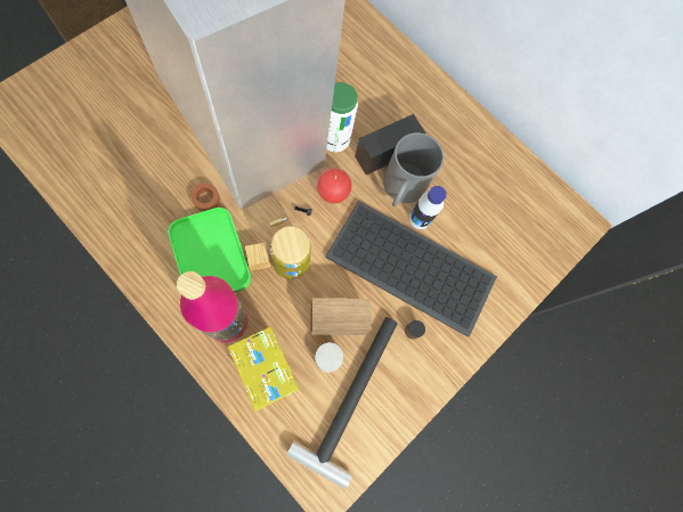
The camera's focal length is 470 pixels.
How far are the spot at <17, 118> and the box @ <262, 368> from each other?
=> 71.9 centimeters.
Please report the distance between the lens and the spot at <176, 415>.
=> 163.3 centimeters.
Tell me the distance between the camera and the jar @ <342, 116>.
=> 81.8 centimeters.
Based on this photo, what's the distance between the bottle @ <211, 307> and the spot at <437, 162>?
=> 49.2 centimeters.
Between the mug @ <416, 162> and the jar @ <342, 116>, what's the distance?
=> 19.5 centimeters.
